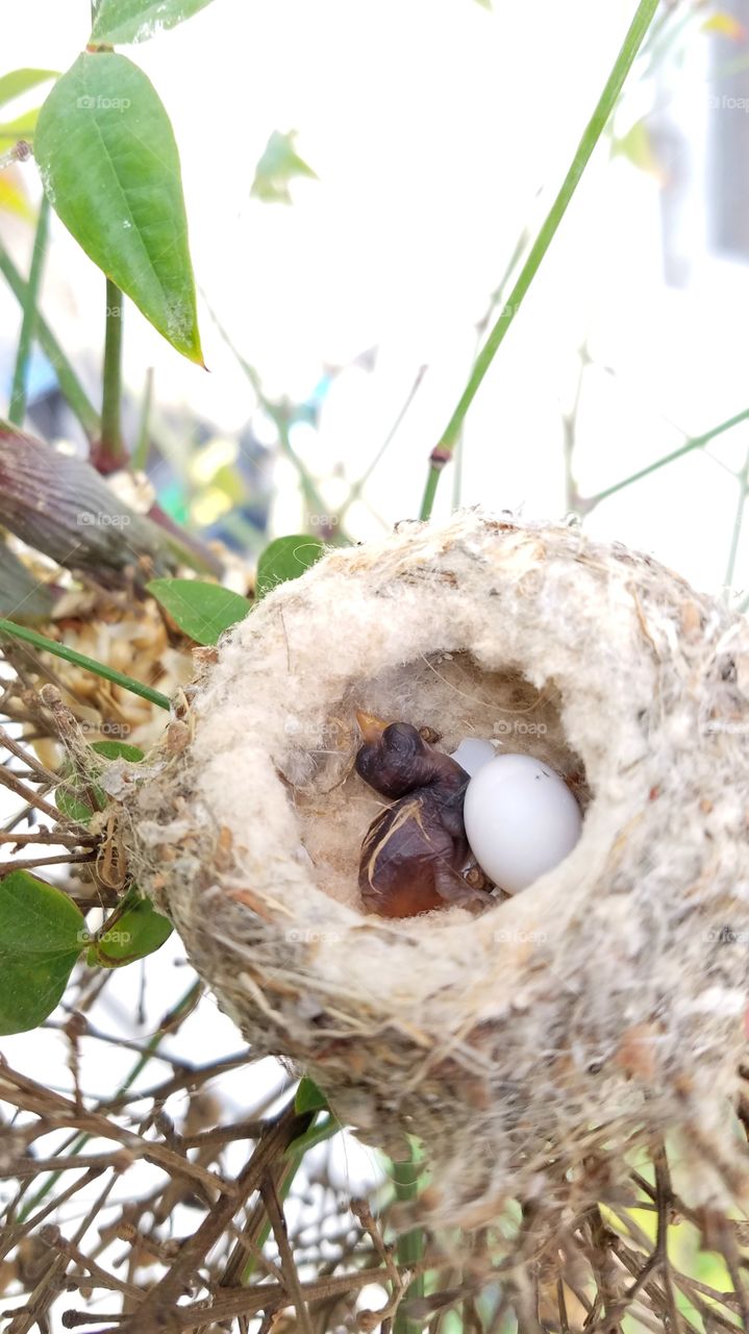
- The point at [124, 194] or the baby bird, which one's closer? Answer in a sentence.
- Of the baby bird and the point at [124, 194], the one in front from the camera's view is the point at [124, 194].
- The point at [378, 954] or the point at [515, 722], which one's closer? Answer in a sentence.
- Of the point at [515, 722] and the point at [378, 954], the one in front from the camera's view is the point at [378, 954].
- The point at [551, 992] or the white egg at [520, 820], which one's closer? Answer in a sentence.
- Of the white egg at [520, 820] and the point at [551, 992], the one in front from the camera's view is the point at [551, 992].
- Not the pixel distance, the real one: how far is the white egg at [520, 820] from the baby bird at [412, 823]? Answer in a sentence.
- The distance of the white egg at [520, 820] from the baby bird at [412, 823] is about 16 millimetres.
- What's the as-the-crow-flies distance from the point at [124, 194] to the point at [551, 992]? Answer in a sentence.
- Measured in 3D, the distance from the point at [124, 194] to the point at [551, 992] is 71 millimetres.
